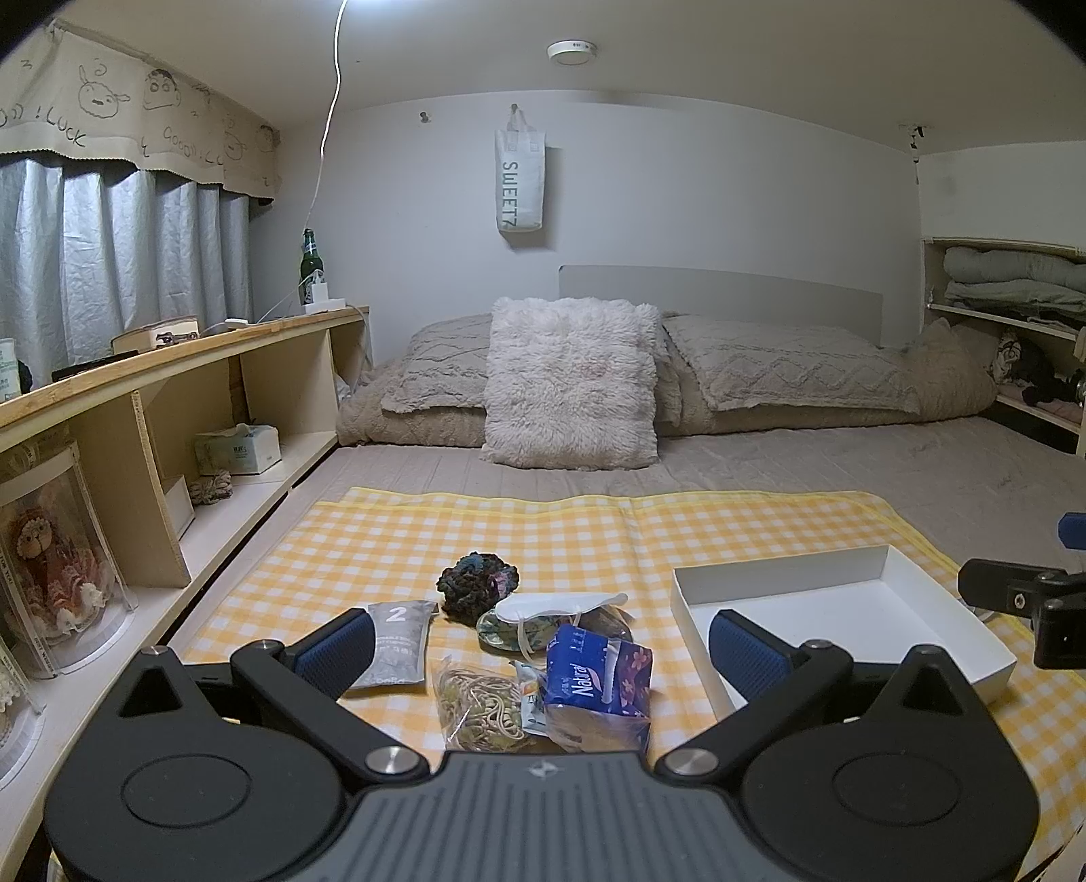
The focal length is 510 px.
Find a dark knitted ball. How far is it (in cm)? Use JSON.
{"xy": [480, 580], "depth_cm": 55.7}
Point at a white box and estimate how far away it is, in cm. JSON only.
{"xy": [243, 448], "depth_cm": 85.8}
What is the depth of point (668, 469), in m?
0.987
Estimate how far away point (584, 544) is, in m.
0.729
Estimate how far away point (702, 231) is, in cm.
133.1
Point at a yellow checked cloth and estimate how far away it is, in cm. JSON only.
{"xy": [371, 546], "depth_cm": 69.7}
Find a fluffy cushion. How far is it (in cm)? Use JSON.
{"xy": [571, 372], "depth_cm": 99.4}
